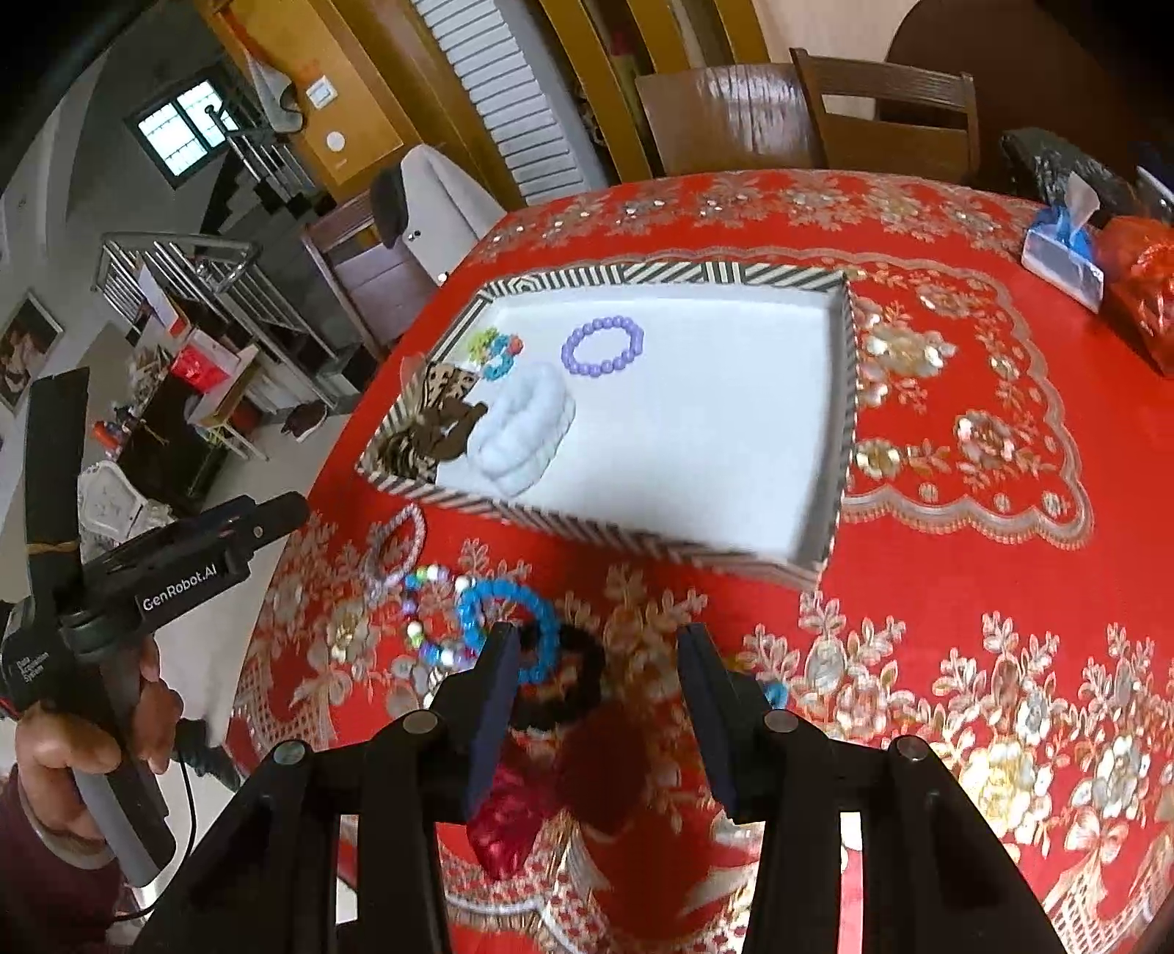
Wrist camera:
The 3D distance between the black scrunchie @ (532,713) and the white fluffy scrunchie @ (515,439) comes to 6.0in.
